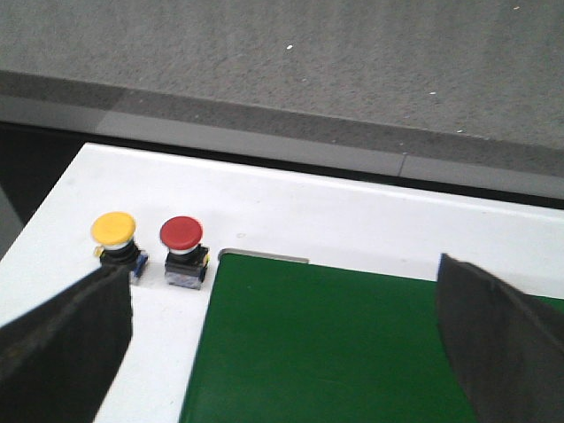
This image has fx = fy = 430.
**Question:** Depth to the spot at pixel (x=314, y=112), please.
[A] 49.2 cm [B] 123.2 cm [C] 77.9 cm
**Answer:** [A] 49.2 cm

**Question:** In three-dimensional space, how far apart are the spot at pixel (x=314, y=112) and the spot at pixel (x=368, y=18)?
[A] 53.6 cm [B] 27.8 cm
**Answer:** [B] 27.8 cm

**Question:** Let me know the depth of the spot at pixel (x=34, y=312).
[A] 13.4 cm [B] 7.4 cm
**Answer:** [B] 7.4 cm

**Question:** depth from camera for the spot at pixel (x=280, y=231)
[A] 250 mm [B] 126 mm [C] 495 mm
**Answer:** [C] 495 mm

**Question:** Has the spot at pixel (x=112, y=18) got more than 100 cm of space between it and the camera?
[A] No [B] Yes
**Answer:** [A] No

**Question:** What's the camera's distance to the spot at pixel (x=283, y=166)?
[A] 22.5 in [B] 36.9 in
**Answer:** [A] 22.5 in

